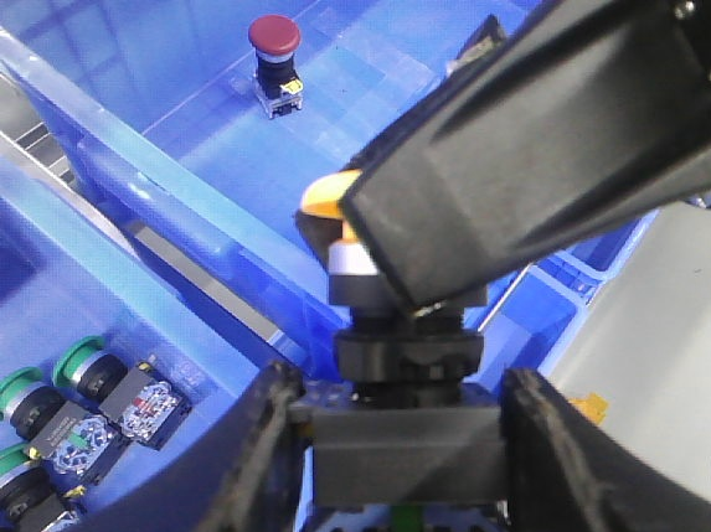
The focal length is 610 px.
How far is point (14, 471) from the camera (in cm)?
34.6
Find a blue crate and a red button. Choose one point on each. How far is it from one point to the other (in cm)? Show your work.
Blue crate: pixel (139, 86), depth ~ 45.5 cm
Red button: pixel (274, 34), depth ~ 48.4 cm
Difference in the image plane ~ 10.6 cm
Depth difference = 48.4 - 45.5 = 2.9 cm
Total distance = sqrt(difference in the image plane**2 + depth difference**2) = sqrt(10.6**2 + 2.9**2) = 11.0 cm
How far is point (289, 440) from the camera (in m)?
0.095
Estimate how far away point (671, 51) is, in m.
0.104
